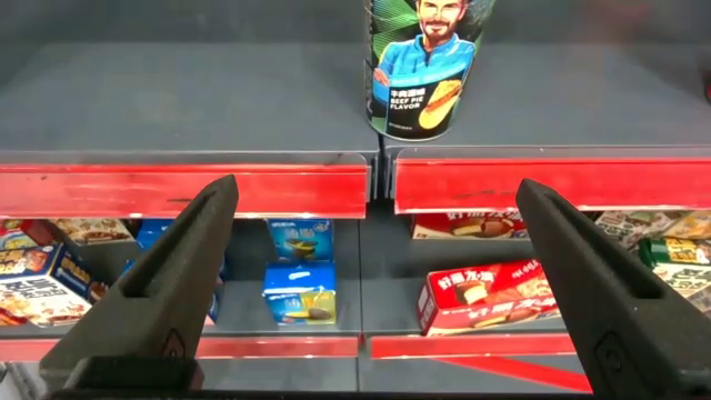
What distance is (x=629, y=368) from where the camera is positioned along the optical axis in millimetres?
72

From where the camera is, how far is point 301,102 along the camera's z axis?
0.284 meters

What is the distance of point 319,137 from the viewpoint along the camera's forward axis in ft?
0.862

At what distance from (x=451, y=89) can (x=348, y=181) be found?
93 mm

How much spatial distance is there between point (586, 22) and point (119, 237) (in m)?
0.725

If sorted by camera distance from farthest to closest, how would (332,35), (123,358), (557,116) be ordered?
(332,35) > (557,116) > (123,358)

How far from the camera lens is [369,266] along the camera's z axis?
2.084 feet

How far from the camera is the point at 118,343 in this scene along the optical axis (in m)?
0.065

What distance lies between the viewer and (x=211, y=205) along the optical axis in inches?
4.07

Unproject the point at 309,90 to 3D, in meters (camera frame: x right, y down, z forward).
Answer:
(-0.036, -0.088, 0.293)

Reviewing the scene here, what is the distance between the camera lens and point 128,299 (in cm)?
7.4

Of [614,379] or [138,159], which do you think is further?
[138,159]

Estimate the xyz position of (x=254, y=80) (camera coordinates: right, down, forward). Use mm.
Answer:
(-81, -98, 298)

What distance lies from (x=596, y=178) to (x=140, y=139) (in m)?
0.330

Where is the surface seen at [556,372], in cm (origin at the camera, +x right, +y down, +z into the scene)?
(46.4, 39.8, 82.6)

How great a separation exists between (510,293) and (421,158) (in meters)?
0.343

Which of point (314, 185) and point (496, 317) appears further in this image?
point (496, 317)

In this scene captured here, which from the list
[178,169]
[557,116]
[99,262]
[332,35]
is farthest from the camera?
[99,262]

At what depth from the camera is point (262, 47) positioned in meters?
0.328

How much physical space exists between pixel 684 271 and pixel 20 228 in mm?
973

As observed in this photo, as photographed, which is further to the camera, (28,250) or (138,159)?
(28,250)

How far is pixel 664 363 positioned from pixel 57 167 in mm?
312

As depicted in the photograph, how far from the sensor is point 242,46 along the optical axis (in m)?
0.328
